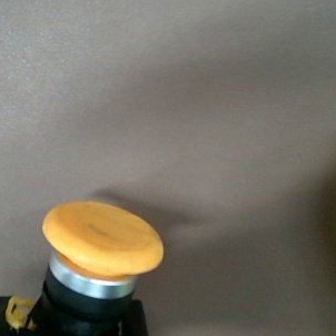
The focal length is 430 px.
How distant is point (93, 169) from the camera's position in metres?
0.162

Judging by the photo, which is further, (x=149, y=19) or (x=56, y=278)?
(x=149, y=19)

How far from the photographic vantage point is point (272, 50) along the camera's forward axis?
151 millimetres

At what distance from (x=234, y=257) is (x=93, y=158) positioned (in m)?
0.065

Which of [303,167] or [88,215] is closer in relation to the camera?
[88,215]

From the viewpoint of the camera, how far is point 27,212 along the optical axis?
16.7 cm

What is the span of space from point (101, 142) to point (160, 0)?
2.12 inches

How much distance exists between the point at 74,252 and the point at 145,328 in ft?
0.113

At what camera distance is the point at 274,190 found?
16.2cm

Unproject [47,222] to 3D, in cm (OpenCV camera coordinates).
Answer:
(-3.7, 1.7, 12.9)

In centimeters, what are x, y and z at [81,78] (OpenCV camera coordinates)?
(-3.2, -3.3, 15.5)

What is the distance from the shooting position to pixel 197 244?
0.168 metres

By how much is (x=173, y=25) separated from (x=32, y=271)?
0.365ft

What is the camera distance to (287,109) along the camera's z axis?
155mm

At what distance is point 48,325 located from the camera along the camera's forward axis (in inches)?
5.30

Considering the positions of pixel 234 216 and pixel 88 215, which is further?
pixel 234 216

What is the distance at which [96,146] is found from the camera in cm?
16.0

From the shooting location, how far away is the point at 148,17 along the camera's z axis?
0.150m

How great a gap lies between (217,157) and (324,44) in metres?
0.051

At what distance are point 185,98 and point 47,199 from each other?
0.216 ft

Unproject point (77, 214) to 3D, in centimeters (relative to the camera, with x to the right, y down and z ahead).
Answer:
(-2.9, 1.5, 13.4)
